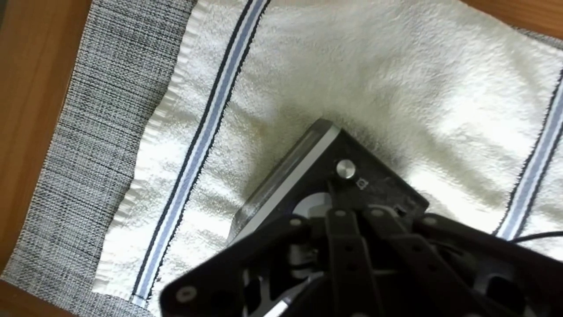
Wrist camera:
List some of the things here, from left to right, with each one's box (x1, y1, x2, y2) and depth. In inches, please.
1. gray woven placemat: [1, 0, 196, 317], 10.4 in
2. white striped towel: [93, 0, 563, 314], 8.8 in

